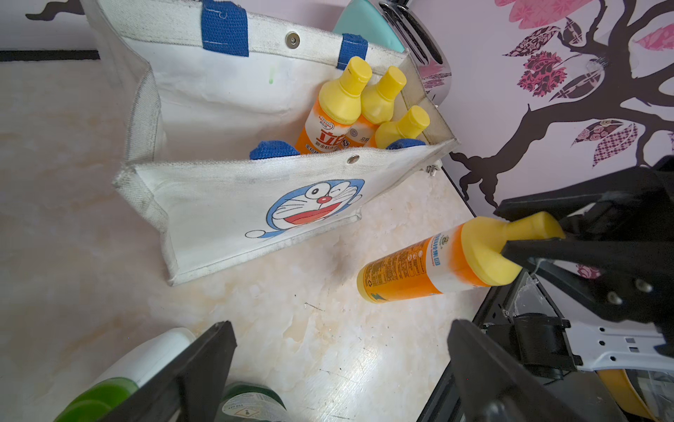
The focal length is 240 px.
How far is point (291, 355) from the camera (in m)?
0.327
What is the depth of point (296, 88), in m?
0.281
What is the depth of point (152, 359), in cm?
15.2
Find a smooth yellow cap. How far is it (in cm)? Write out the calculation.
Position in the image: (356, 75)
Edge pixels: (345, 69), (366, 83)
Span in pixels = sqrt((366 - 345)^2 + (83 - 69)^2) = 25 px
Actual span: about 2.6 cm
Depth = focal length * actual span / span in pixels = 240 * 2.6 / 25 = 25.0 cm
